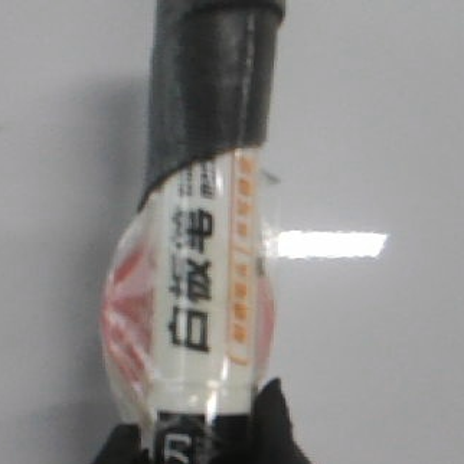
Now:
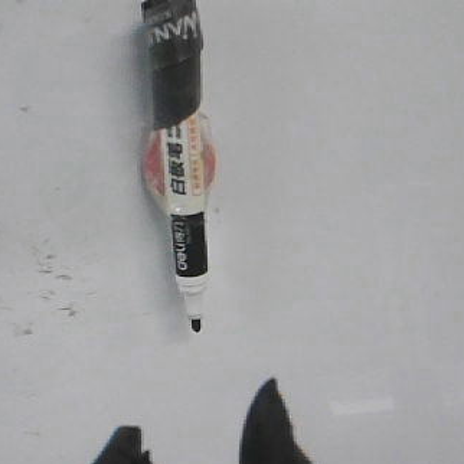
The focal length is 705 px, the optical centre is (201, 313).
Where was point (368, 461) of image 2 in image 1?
out of view
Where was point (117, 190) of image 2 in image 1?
out of view
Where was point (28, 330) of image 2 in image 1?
out of view
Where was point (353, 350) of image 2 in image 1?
out of view
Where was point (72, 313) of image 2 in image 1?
out of view
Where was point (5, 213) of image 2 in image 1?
out of view
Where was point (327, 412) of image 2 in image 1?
out of view
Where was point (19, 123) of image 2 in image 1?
out of view
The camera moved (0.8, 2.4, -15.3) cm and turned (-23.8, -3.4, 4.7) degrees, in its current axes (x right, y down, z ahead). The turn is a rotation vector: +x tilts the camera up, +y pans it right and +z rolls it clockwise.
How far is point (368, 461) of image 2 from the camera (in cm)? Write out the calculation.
Match in image 1: out of view, so can't triangulate
Depth by eye ≈ 38.6 cm
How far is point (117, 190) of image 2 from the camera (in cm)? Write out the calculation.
Match in image 1: out of view, so can't triangulate
Depth by eye ≈ 30.2 cm
